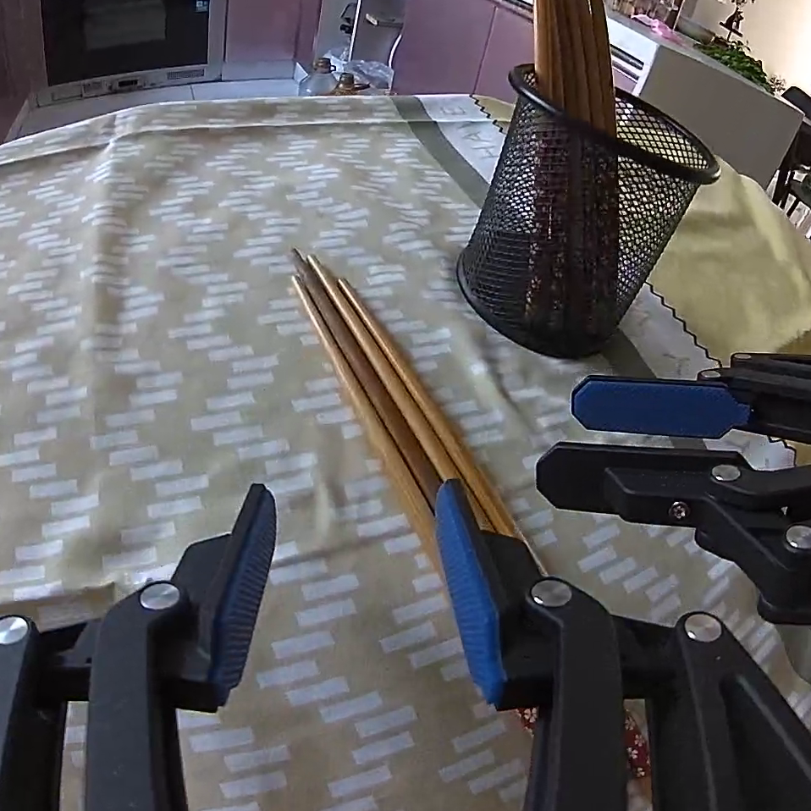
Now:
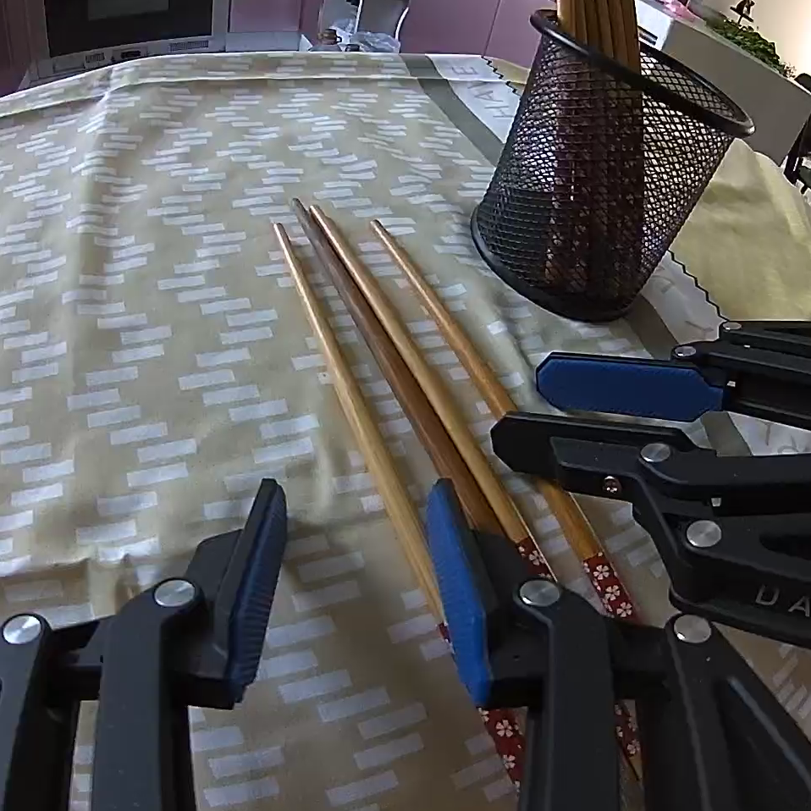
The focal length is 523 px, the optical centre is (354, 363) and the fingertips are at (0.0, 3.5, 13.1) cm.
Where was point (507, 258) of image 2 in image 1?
[490, 301]
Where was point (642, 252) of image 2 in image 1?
[617, 289]
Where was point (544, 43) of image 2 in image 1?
[521, 101]
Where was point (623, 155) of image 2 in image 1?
[598, 200]
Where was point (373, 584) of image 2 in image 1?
[368, 602]
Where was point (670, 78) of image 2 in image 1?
[644, 127]
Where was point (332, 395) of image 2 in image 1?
[330, 434]
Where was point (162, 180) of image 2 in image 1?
[169, 231]
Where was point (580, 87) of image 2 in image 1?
[556, 138]
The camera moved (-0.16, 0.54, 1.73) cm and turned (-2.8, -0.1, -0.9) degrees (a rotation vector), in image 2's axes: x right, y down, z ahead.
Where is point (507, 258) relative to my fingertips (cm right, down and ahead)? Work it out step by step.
Match in image 1: (490, 301)
Lens distortion: too large to triangulate
Estimated depth ≈ 19.3 cm
Right of the camera ≈ 5.9 cm
Down from the camera ≈ -4.1 cm
From the fingertips = (right, down, depth) − fingertips = (5.9, -4.1, 19.3) − (0.0, 3.5, 13.1) = (5.9, -7.6, 6.2) cm
Between the fingers? no
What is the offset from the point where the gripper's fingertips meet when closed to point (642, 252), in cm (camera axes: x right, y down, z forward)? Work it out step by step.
Match in image 1: (617, 289)
Lens distortion: too large to triangulate
Estimated depth ≈ 17.0 cm
Right of the camera ≈ 10.7 cm
Down from the camera ≈ -4.1 cm
From the fingertips = (right, down, depth) − fingertips = (10.7, -4.1, 17.0) − (0.0, 3.5, 13.1) = (10.7, -7.6, 3.9) cm
Between the fingers? no
